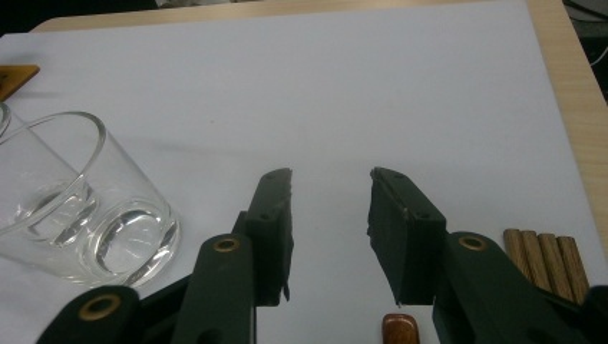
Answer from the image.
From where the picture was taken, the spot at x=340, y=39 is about 31cm away.
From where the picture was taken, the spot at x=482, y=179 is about 19cm away.
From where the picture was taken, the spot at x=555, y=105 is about 21cm away.
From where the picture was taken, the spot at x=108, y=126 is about 29cm away.
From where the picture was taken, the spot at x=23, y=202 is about 18cm away.
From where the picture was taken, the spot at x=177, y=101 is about 30cm away.
